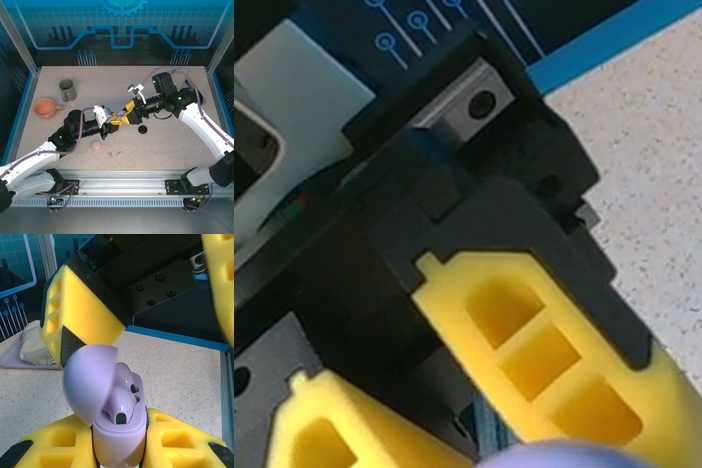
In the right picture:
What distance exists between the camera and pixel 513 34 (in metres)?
0.75

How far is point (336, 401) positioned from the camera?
0.425ft

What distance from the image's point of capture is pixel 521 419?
4.74 inches

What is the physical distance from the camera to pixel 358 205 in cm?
14.3

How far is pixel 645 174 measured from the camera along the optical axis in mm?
575

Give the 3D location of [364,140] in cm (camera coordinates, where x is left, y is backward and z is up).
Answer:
(2.0, -15.6, 1.8)

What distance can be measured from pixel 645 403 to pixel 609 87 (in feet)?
1.86

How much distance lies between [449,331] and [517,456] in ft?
0.12

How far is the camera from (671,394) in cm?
11.6

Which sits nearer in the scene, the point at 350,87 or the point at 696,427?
the point at 696,427

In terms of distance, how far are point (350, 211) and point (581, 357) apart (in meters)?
0.05

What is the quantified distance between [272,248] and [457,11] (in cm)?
61.2

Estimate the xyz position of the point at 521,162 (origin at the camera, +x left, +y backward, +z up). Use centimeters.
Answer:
(-1.0, -16.0, 1.4)

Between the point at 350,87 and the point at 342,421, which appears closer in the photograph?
the point at 342,421

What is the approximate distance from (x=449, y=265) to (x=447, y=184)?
14mm

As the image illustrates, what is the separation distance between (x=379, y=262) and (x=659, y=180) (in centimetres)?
43.7

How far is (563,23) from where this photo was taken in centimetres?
74.1

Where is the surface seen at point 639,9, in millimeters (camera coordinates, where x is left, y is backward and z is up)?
(-148, -716, 194)

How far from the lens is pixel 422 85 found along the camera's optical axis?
15.4 cm

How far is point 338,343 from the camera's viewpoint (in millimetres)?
155
